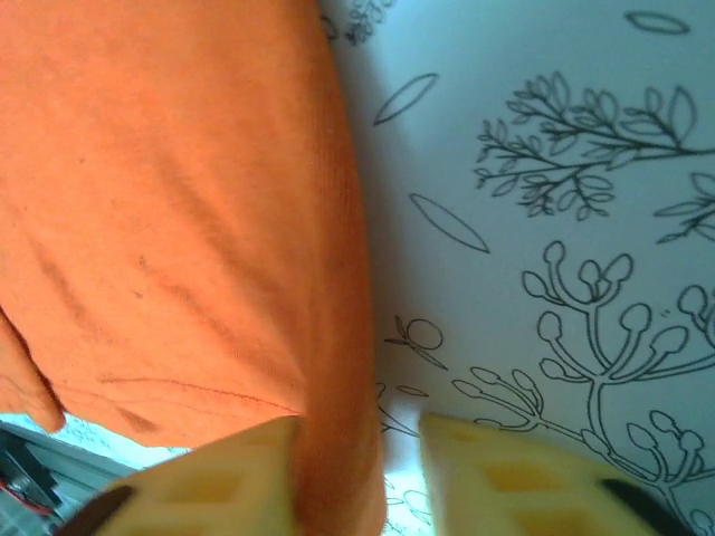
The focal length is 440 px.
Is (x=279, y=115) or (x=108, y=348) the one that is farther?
(x=108, y=348)

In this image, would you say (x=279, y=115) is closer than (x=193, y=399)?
Yes

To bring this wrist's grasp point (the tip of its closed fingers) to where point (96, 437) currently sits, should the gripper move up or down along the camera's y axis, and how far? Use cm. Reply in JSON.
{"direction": "down", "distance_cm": 4.6}

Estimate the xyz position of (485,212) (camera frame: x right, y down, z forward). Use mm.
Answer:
(17, -8, 61)

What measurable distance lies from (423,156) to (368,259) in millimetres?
21

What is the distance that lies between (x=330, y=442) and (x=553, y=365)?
41 millimetres

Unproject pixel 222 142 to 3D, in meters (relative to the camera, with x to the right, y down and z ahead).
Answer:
(-0.023, -0.021, 0.073)

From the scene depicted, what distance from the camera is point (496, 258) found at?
63 mm

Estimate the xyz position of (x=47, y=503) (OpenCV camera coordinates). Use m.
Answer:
(-0.247, 0.186, 0.341)

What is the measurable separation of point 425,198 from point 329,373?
0.037 m

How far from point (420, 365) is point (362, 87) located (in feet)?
0.164

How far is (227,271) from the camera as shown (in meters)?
0.090

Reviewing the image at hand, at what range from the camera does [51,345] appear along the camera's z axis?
0.156 metres

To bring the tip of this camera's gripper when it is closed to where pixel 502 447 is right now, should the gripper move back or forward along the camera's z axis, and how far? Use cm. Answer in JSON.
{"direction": "back", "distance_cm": 1.8}

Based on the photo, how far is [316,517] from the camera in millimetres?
80

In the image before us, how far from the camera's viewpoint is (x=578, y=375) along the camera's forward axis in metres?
0.067

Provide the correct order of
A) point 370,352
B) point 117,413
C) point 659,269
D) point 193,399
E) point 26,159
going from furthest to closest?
point 117,413 → point 193,399 → point 26,159 → point 370,352 → point 659,269

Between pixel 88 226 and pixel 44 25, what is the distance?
0.147 ft

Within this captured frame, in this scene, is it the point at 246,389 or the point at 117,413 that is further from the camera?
the point at 117,413

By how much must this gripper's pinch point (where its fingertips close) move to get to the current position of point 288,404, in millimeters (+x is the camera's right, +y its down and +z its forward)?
(-18, -3, 10)

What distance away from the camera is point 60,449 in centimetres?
25.8

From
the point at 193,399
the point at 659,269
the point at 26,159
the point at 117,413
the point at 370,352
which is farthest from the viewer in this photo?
the point at 117,413

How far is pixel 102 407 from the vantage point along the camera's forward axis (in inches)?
6.50

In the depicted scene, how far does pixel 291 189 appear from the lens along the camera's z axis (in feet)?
0.232

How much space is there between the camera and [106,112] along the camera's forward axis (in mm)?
82

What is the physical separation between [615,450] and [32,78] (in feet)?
0.423

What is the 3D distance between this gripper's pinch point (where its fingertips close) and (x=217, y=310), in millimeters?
43
